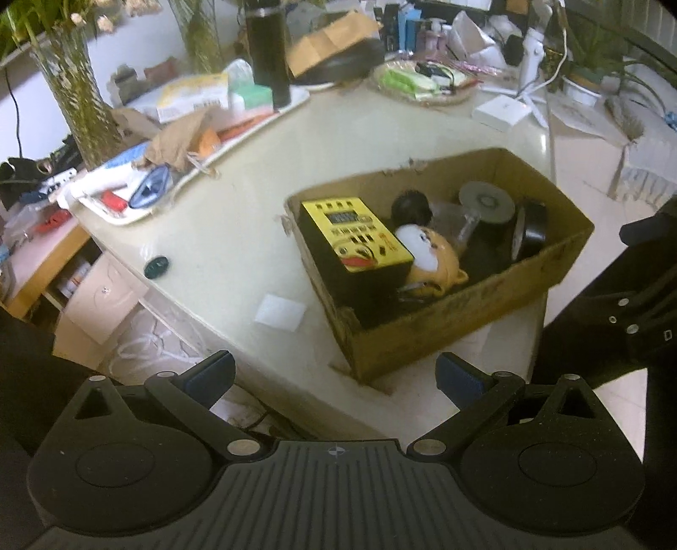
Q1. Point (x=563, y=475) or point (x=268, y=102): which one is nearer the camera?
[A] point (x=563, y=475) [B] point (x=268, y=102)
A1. [A]

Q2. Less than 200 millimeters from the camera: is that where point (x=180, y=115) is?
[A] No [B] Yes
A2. [A]

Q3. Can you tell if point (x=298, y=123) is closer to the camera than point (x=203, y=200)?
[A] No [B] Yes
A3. [A]

